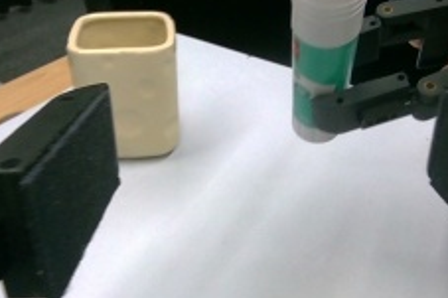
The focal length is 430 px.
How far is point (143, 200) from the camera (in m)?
0.34
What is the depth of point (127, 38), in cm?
38.3
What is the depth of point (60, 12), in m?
2.34
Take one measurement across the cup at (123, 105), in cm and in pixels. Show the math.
Real size ≈ 12.8 cm
Edges: (121, 12), (125, 158)
Size in pixels = √((125 - 121)² + (158 - 12)²) = 146 px
